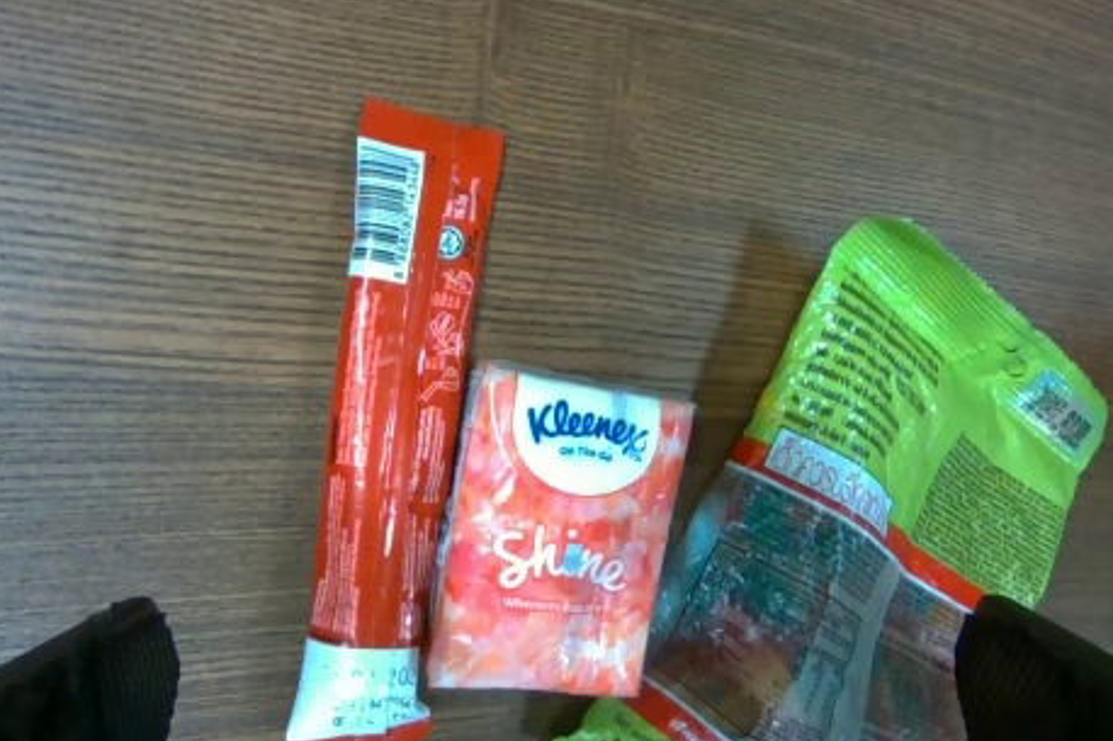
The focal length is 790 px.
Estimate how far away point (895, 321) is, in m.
0.224
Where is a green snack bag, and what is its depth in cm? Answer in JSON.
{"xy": [885, 504], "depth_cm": 22.2}
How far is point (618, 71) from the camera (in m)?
0.209
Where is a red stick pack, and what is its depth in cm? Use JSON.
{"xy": [431, 161], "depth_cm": 18.8}
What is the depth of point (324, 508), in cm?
18.3
